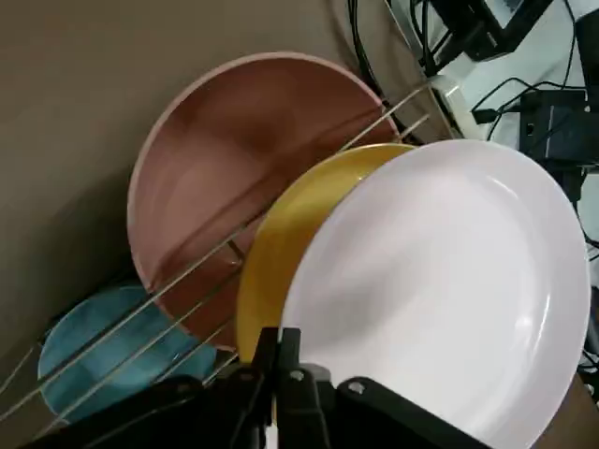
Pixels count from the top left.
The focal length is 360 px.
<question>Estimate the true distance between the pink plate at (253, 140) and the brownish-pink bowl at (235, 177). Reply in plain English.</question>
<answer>Around 3.6cm, point to point.</answer>
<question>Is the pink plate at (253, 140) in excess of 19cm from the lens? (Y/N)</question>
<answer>Y</answer>
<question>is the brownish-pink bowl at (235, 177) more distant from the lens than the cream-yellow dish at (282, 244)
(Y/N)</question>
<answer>Y</answer>
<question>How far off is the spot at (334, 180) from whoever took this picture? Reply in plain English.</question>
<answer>About 21.0cm.</answer>
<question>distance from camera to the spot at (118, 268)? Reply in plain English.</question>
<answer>Looks like 32.3cm.</answer>
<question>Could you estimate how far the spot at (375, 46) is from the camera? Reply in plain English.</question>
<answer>Approximately 39.4cm.</answer>
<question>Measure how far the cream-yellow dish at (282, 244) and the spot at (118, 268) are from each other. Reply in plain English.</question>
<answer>I'd say 20.0cm.</answer>
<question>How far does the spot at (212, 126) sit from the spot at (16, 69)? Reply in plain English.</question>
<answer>I'd say 15.9cm.</answer>
